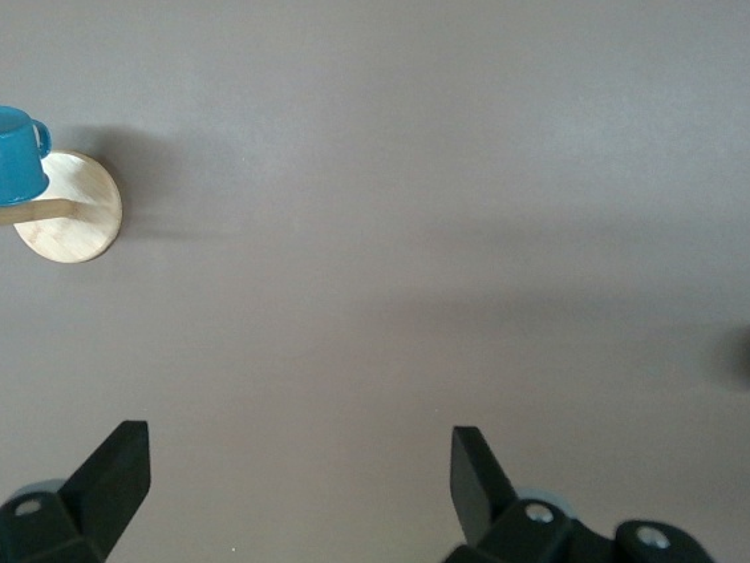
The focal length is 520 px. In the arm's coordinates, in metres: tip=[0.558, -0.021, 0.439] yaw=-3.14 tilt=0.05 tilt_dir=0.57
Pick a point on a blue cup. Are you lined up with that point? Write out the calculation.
Blue cup: pixel (0, 145)
Spot straight below the gripper: (340, 270)
Error right in the picture ≈ -0.284 m
Error up in the picture ≈ 0.134 m
Picture right, in the arm's axes = (cos(yaw), sin(yaw)) = (cos(-3.14), sin(-3.14)) = (-1.000, -0.002)
Picture up, in the arm's axes = (-sin(yaw), cos(yaw)) = (0.002, -1.000)
Move = error right * picture right + error up * picture up = -0.284 * (-1.000, -0.002) + 0.134 * (0.002, -1.000) = (0.284, -0.133) m
New position = tip + move = (0.558, -0.021) + (0.284, -0.133) = (0.842, -0.154) m
Distance to move = sqrt(0.284^2 + (-0.133)^2) = 0.314 m
Lined up (within 0.02 m)? 0.314 >= 0.02, so no
